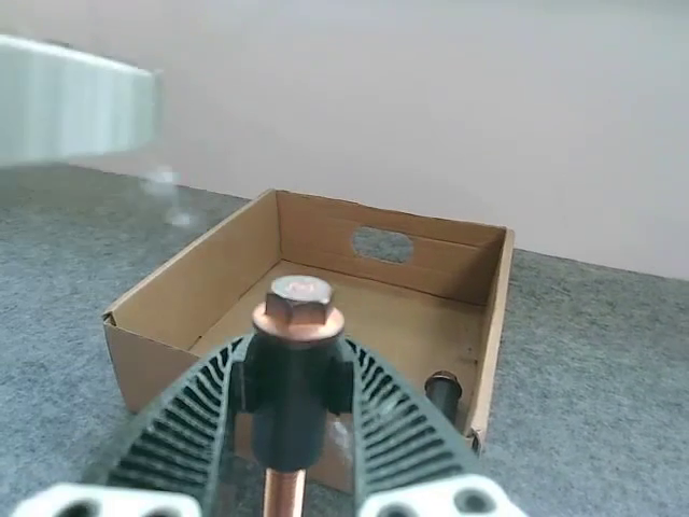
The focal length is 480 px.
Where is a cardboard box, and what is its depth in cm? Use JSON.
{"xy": [429, 311], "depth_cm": 37.0}
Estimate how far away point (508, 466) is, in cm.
25.3
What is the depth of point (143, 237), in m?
0.45
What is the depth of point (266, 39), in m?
0.44
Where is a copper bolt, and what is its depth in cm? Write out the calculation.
Pixel: (283, 492)
Endpoints: (263, 492), (303, 493)
Apparent size = sqrt((303 - 263)^2 + (493 - 492)^2) = 40 px
Actual size: about 1.1 cm
Depth = focal length * actual size / apparent size = 480 * 1.1 / 40 = 13.2 cm
